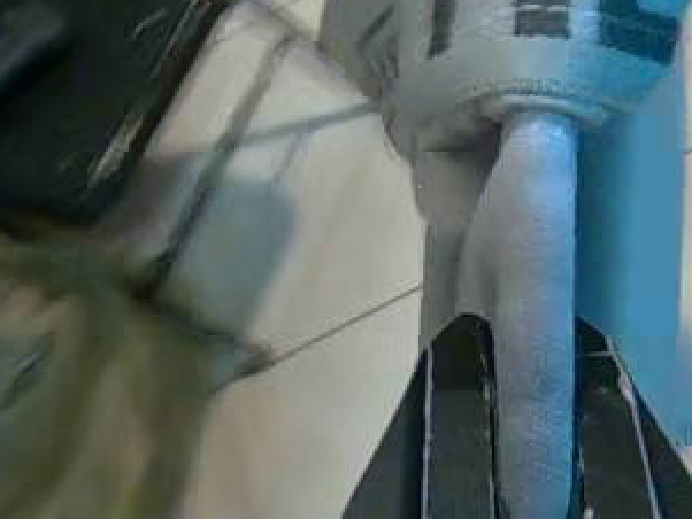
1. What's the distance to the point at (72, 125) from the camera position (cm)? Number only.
97.5
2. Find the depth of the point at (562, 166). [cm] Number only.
9.5
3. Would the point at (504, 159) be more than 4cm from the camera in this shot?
Yep
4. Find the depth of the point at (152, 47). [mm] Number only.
992
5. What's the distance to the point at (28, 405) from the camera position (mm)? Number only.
966
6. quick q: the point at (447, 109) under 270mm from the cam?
Yep
